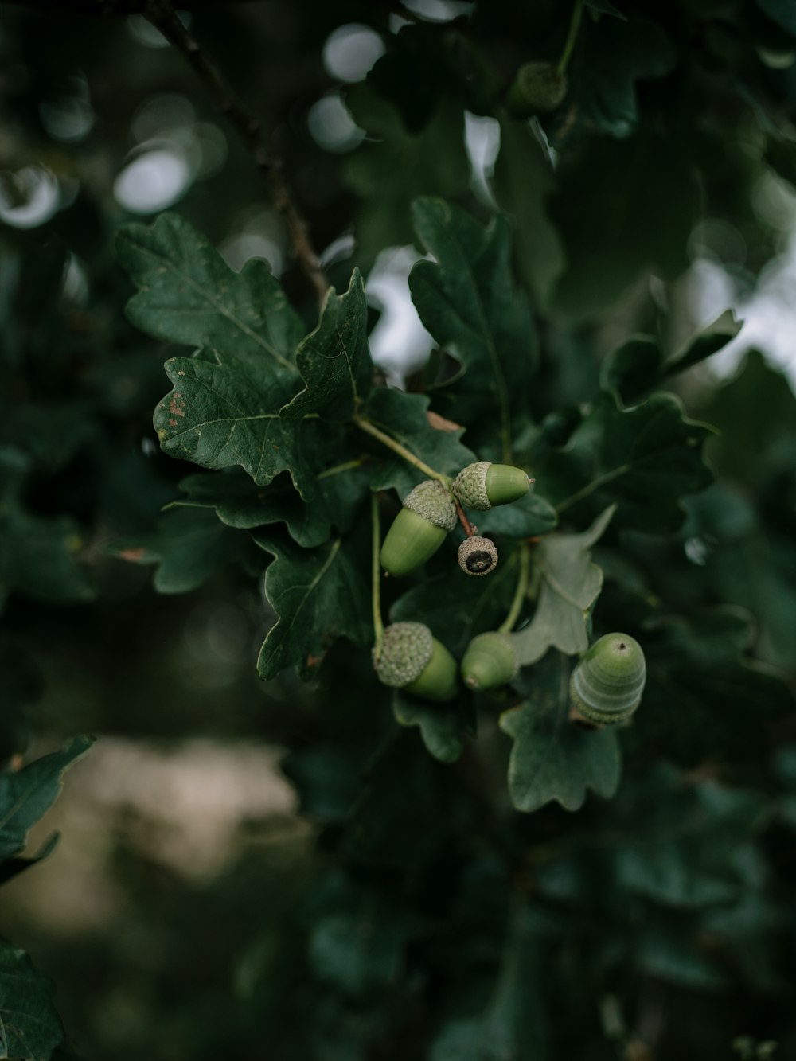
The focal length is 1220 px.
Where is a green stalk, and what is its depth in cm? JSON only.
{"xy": [375, 576], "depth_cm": 33.1}
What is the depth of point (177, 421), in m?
0.286
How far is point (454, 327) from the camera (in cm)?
35.9
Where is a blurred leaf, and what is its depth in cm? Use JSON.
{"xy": [474, 321], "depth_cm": 36.3}
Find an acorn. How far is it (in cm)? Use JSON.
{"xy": [419, 528], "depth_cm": 30.4}
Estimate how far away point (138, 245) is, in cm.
34.6
